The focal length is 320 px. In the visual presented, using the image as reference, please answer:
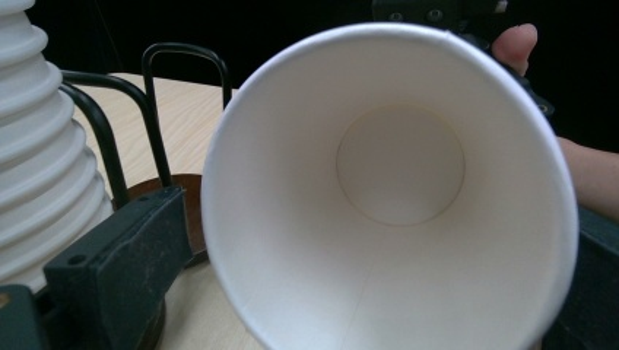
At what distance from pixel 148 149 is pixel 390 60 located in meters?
0.337

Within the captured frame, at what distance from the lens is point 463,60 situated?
0.061 metres

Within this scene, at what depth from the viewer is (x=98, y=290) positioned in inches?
1.98

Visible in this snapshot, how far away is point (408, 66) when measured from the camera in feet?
0.248

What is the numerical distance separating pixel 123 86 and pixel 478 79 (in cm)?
15.2

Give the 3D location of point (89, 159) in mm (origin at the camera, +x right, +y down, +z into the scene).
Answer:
(-91, -6, 131)

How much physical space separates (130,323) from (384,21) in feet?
0.589

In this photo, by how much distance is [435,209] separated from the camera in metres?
0.104

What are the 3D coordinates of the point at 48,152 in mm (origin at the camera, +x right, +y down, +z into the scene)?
(-87, -7, 105)

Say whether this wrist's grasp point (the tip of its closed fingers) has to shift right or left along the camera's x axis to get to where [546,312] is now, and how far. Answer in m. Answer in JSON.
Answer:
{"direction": "right", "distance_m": 0.029}

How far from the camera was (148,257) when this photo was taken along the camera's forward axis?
6.2 cm

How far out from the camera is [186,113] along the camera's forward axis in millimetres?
436

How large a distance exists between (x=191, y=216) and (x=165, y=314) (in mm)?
78

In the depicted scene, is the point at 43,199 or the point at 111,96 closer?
the point at 43,199

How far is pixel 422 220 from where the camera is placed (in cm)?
11.1

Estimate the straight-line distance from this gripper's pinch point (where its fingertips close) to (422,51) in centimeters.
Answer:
5.8

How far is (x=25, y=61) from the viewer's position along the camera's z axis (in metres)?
0.095

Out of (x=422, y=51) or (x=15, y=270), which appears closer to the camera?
(x=422, y=51)

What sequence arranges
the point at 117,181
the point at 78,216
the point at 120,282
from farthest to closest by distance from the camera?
the point at 117,181 > the point at 78,216 > the point at 120,282

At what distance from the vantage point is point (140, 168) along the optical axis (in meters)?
0.315

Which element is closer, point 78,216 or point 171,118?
point 78,216

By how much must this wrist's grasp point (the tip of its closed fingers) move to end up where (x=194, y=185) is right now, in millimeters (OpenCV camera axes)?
(-110, 3, 166)

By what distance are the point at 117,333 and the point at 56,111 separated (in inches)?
3.60

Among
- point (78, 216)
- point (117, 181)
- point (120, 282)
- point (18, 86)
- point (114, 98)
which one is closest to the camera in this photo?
point (120, 282)

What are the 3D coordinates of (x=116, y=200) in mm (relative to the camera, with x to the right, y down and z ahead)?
(-90, 12, 147)

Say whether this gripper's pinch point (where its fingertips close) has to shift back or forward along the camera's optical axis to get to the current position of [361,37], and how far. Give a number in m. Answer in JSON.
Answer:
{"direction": "back", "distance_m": 0.044}
